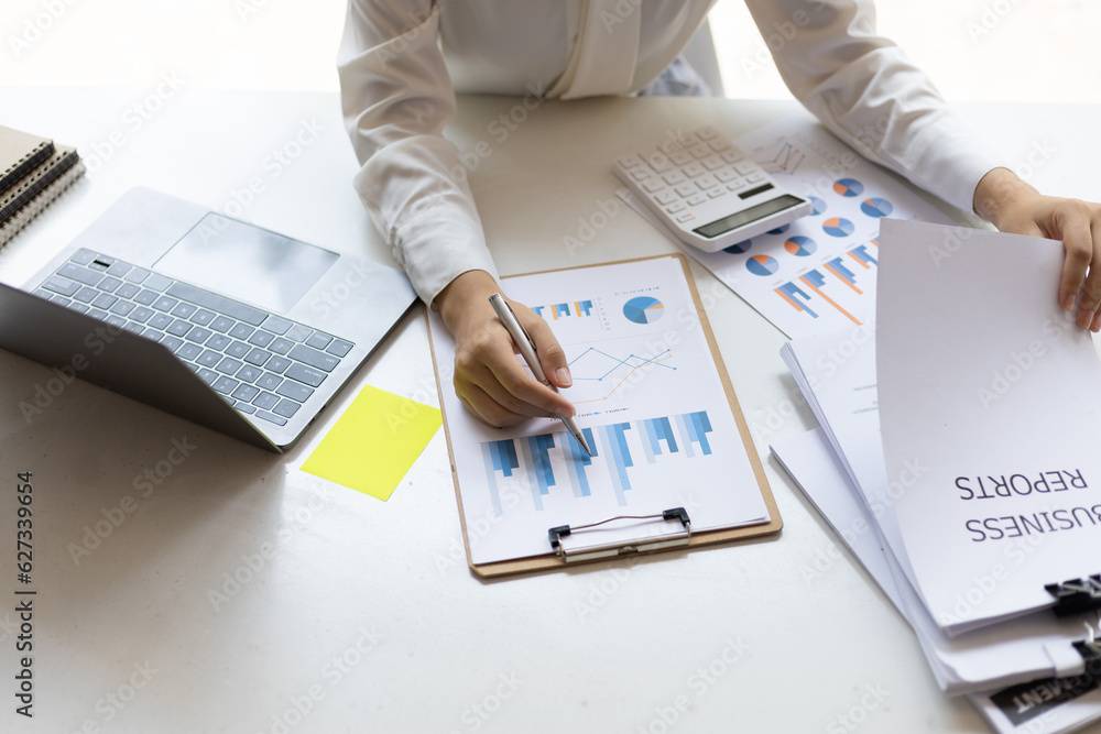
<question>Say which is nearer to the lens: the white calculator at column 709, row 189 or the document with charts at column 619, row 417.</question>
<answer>The document with charts</answer>
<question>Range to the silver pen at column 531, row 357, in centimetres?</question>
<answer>86.7 centimetres</answer>
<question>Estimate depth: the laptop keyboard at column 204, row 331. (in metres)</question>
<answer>0.913 metres</answer>
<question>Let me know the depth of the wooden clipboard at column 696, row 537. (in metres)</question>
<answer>0.800 metres</answer>
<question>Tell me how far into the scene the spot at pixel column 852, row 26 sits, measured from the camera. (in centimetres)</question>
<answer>108.2 centimetres</answer>
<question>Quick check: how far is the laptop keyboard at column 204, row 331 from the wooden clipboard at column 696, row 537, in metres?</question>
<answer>0.420 metres</answer>
